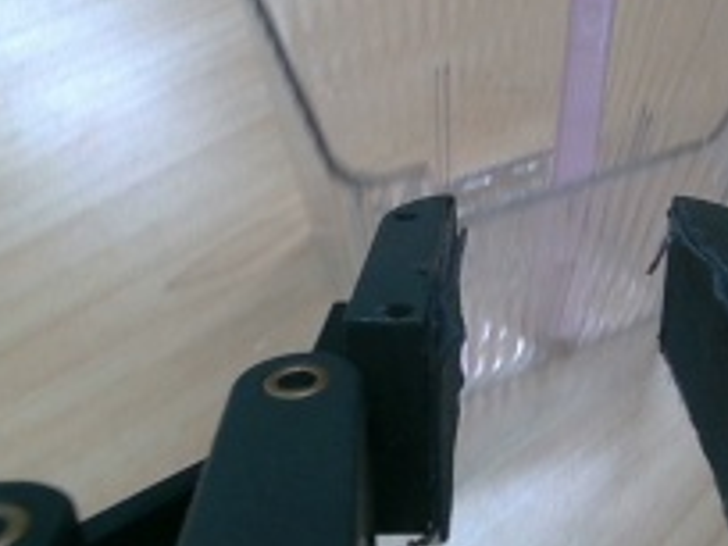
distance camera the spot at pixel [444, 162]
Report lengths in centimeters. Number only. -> 27.6
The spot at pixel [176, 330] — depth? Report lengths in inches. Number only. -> 9.9
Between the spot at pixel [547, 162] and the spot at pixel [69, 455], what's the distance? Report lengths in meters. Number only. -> 0.179
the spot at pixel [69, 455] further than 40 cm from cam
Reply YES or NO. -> NO
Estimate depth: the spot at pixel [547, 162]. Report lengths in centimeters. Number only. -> 27.9
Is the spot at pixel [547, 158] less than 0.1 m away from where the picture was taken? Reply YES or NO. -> NO
